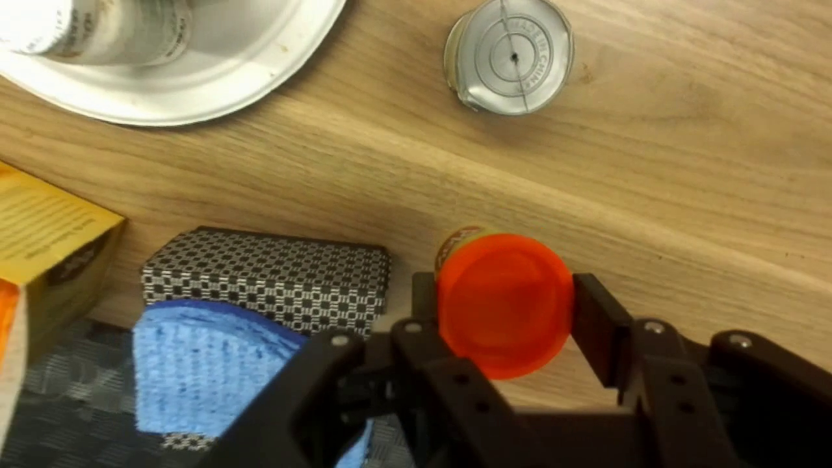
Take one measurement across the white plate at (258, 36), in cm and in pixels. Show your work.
Actual size ≈ 14.3 cm
Edges: (48, 101), (333, 24)
Apparent size = √((333 − 48)² + (101 − 24)²) = 295 px
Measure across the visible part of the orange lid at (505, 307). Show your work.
Actual size ≈ 4.9 cm
Edges: (503, 234), (508, 378)
Apparent size = √((508 − 503)² + (378 − 234)²) = 144 px
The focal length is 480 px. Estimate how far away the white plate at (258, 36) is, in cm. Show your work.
Distance from the camera = focal length × actual size ÷ apparent size = 480 × 14.3 ÷ 295 = 23.3 cm
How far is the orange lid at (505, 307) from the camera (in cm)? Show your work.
Distance from the camera = focal length × actual size ÷ apparent size = 480 × 4.9 ÷ 144 = 16.3 cm
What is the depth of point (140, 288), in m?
0.29
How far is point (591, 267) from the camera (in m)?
0.29
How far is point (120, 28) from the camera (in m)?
0.17
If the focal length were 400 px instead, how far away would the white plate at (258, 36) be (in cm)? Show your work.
Distance from the camera = focal length × actual size ÷ apparent size = 400 × 14.3 ÷ 295 = 19.4 cm
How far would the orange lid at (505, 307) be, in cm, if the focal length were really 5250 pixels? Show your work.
Distance from the camera = focal length × actual size ÷ apparent size = 5250 × 4.9 ÷ 144 = 178.6 cm
